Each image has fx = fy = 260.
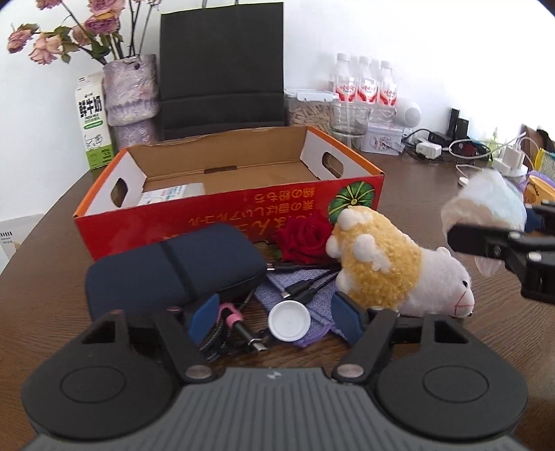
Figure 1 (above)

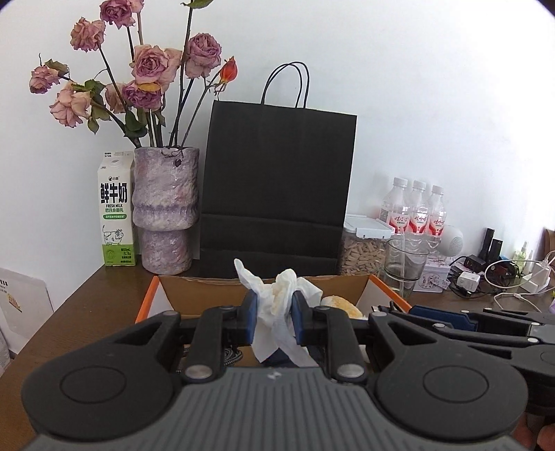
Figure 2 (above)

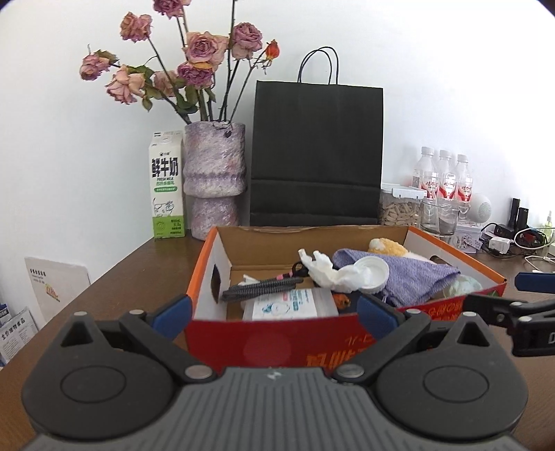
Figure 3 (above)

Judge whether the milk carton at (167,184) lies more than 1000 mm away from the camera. No
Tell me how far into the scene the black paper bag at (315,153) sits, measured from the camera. Roughly 472 mm
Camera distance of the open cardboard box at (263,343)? Roughly 169 mm
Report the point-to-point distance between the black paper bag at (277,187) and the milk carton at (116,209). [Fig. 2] Roughly 316 mm
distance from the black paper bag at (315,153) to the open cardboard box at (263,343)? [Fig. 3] Roughly 389 mm
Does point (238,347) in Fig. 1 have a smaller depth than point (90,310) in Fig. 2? Yes
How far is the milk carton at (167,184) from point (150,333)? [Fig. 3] Roughly 492 mm
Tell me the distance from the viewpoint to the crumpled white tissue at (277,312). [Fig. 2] Roughly 137 mm
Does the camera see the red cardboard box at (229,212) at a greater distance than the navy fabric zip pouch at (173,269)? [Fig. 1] Yes
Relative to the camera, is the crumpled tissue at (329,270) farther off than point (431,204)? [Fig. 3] No
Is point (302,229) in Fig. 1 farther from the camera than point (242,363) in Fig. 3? Yes
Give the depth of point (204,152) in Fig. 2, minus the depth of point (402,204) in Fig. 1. 148 mm
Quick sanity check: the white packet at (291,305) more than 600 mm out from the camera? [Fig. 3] No
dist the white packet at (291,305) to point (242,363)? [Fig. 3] Roughly 74 mm
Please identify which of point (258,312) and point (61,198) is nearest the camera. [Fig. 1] Point (258,312)
